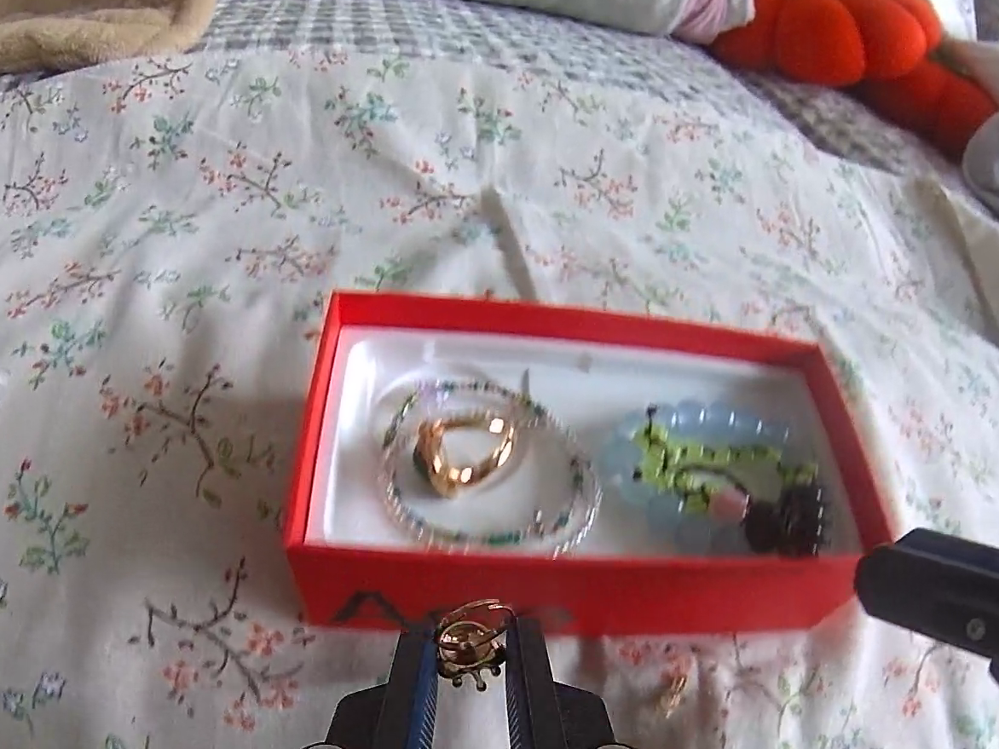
(1) what is distance between the small gold charm at x=470, y=633 and the red box at x=351, y=587
In inches, please.
Solution: 2.0 in
(2) To pick up the red box at x=351, y=587, how wide is it across, in inches?
Solution: 4.2 in
(3) Estimate depth: the red box at x=351, y=587. In inches, please.
Solution: 6.4 in
